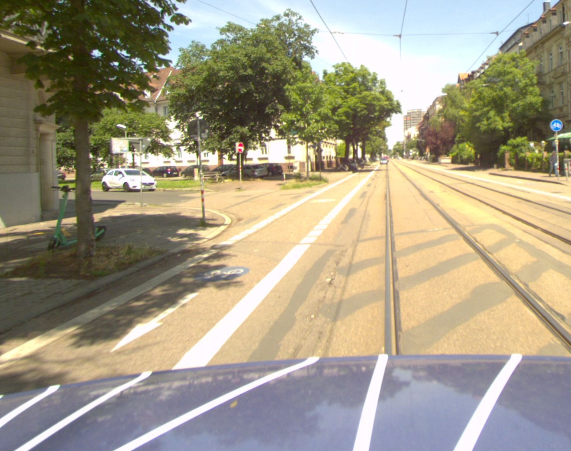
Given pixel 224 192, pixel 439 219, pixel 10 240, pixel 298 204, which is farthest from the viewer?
pixel 224 192

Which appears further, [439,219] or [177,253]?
[439,219]

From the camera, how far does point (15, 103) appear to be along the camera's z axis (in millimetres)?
11498

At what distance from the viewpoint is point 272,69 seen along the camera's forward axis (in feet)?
91.1

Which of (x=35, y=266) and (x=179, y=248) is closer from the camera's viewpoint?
(x=35, y=266)

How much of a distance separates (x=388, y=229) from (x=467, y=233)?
5.99 feet

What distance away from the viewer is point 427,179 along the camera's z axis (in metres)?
24.8

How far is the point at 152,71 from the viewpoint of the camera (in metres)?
7.38

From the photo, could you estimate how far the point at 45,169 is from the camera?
13.9 m

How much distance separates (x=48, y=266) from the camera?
309 inches

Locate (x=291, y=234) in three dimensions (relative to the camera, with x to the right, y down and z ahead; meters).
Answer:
(0.25, 0.20, 9.54)

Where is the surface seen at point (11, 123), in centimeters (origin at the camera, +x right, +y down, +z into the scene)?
(-649, -265, 1146)

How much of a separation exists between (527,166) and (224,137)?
2421 centimetres

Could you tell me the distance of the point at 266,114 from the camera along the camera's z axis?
3118 centimetres

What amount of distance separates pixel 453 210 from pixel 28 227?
37.2 ft

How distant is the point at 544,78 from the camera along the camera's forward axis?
112ft

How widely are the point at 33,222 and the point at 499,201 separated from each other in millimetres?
13543

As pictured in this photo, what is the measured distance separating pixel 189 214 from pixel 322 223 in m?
6.04

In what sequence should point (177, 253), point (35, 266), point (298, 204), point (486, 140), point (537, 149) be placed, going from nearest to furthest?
point (35, 266)
point (177, 253)
point (298, 204)
point (537, 149)
point (486, 140)

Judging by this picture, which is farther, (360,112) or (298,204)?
(360,112)

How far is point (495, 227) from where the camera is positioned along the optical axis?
8229 mm

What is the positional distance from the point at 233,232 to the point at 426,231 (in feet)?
16.1

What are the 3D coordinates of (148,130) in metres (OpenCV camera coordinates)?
(-10.68, -8.01, 35.44)
